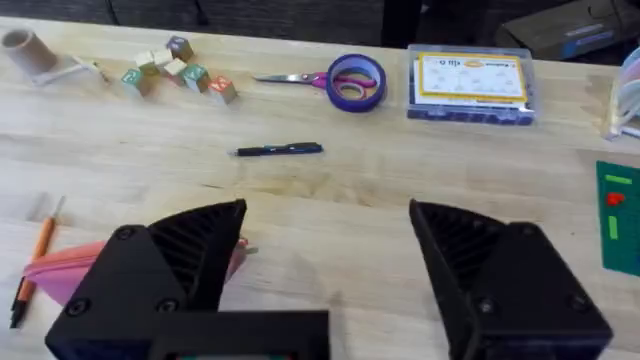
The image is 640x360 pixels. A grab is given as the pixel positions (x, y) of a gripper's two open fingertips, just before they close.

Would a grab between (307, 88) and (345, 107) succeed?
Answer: No

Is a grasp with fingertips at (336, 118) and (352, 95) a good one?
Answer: Yes

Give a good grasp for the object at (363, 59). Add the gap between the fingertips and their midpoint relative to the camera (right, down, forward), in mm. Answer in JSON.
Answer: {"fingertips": [[316, 78], [354, 94]], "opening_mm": 75, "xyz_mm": [18, -148, 611]}

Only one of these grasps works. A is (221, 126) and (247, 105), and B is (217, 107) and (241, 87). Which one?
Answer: B

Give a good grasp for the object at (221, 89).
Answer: [[201, 102], [247, 87]]

